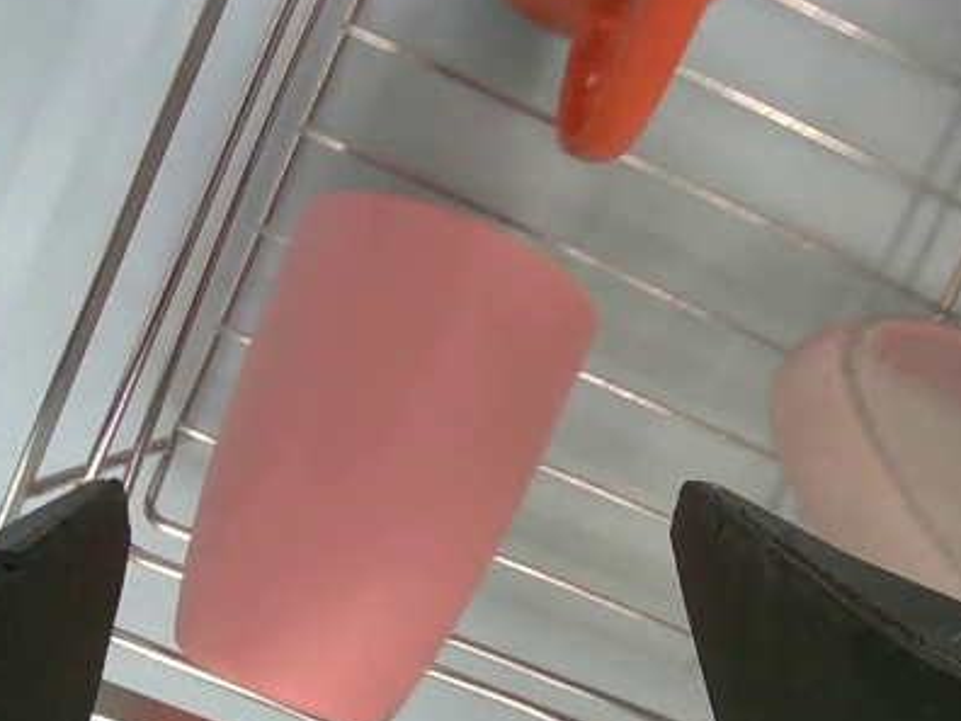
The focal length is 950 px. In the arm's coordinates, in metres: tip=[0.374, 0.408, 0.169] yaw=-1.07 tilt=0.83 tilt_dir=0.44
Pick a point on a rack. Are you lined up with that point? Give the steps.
Rack: pixel (911, 122)
Spot straight below the gripper: (389, 467)
Error right in the picture ≈ 0.168 m
Error up in the picture ≈ 0.090 m
Picture right, in the arm's axes = (cos(yaw), sin(yaw)) = (cos(-1.07), sin(-1.07)) = (0.480, -0.877)
Picture up, in the arm's axes = (-sin(yaw), cos(yaw)) = (0.877, 0.480)
Move = error right × picture right + error up × picture up = 0.168 × (0.480, -0.877) + 0.090 × (0.877, 0.480) = (0.160, -0.104) m
New position = tip + move = (0.374, 0.408) + (0.160, -0.104) = (0.534, 0.304) m
Length of the move = √(0.160² + (-0.104)²) = 0.191 m
Lined up (within 0.02 m)? 0.191 ≥ 0.02, so no
